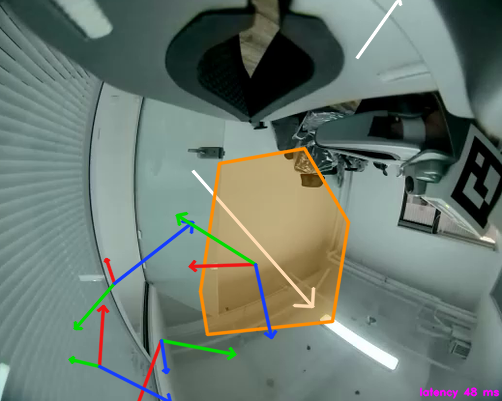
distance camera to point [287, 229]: 2.19 meters
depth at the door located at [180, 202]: 0.90 meters
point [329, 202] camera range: 2.56 meters
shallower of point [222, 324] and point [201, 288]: Point [201, 288]
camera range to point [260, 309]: 1.88 meters
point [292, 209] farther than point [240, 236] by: 0.32 meters
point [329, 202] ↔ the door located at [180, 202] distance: 2.55 meters
